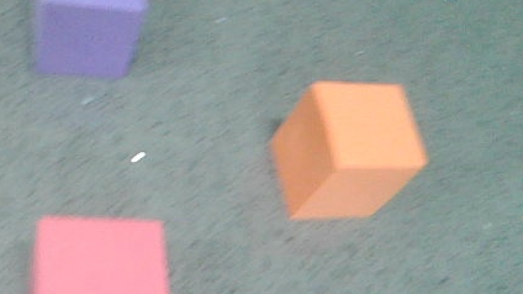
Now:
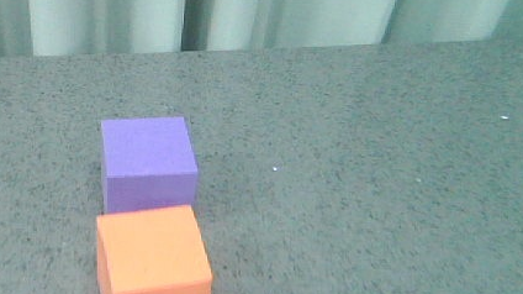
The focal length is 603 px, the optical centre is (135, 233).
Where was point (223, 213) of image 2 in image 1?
[163, 62]
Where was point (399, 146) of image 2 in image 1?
[352, 12]
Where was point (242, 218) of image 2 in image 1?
[181, 72]
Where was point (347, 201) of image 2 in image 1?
[290, 67]
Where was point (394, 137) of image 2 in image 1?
[348, 1]
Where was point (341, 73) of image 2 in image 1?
out of view
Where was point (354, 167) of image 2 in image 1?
[304, 29]
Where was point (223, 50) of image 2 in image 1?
out of view
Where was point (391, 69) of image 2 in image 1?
out of view
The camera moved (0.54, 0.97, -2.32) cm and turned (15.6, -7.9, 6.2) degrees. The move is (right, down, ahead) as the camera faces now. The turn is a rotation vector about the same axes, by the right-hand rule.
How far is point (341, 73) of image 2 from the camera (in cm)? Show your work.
In image 1: out of view, so can't triangulate
Depth by eye ≈ 58.4 cm
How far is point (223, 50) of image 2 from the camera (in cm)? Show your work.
In image 1: out of view, so can't triangulate
Depth by eye ≈ 61.2 cm
